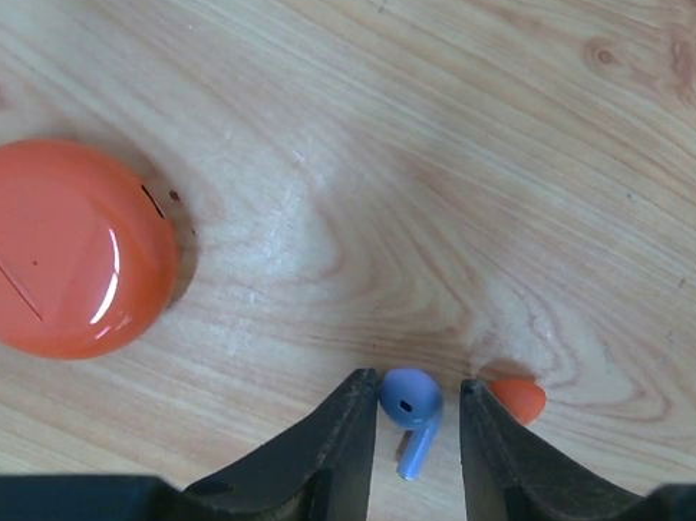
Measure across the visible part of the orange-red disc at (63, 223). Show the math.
True size ≈ 4.8 cm
Edges: (63, 141), (63, 358)
Apparent size = 358 - 141 = 217 px
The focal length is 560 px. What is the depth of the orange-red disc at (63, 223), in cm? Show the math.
Distance = focal length * true size / apparent size = 560 * 4.8 / 217 = 12.4 cm
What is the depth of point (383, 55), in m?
0.128
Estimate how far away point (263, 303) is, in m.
0.144
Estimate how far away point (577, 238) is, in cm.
14.2
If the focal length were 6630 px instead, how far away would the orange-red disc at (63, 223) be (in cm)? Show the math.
Distance = focal length * true size / apparent size = 6630 * 4.8 / 217 = 146.7 cm
